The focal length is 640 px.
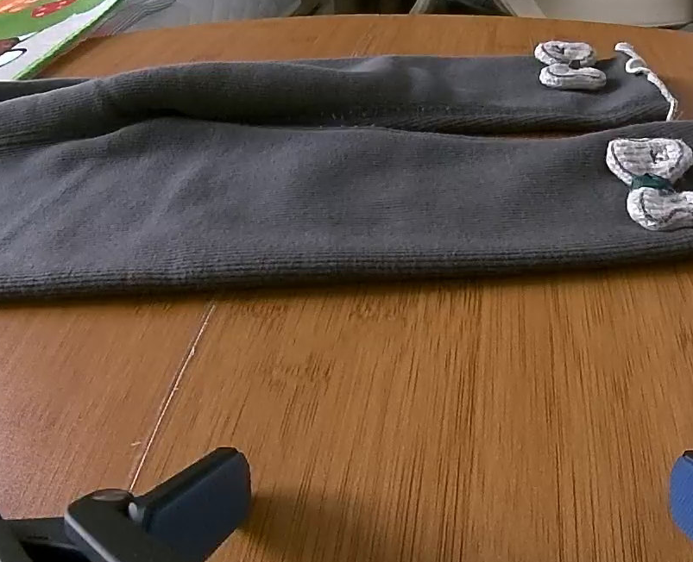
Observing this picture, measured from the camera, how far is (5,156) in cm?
31.4

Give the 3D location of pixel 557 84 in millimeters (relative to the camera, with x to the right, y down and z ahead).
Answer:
(106, -103, 309)

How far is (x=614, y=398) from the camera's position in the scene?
0.541 feet

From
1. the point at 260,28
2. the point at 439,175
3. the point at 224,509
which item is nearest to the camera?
the point at 224,509

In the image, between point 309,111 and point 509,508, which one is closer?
point 509,508

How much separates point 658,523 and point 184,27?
1.637ft

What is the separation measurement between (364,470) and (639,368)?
8.5 cm

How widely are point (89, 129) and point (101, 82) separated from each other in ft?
0.08

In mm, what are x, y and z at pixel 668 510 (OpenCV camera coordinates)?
(76, 56, 133)

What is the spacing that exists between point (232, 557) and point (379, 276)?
10.5 cm

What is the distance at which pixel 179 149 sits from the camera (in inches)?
11.51

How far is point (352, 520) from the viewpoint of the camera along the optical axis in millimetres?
147

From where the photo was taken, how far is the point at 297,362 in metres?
0.19

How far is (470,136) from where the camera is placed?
273 mm

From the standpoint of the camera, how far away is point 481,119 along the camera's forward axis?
286mm

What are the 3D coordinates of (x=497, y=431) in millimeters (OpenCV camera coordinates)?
(39, 40, 162)

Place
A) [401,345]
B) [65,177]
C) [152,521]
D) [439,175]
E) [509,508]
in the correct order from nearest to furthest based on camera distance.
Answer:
[152,521]
[509,508]
[401,345]
[439,175]
[65,177]

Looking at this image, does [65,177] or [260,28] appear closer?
[65,177]

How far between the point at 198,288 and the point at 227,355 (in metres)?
0.04

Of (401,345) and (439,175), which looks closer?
(401,345)

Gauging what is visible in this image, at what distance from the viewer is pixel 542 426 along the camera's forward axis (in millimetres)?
161

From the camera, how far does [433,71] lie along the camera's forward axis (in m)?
0.33

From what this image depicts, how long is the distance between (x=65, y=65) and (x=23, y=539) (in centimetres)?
48.0
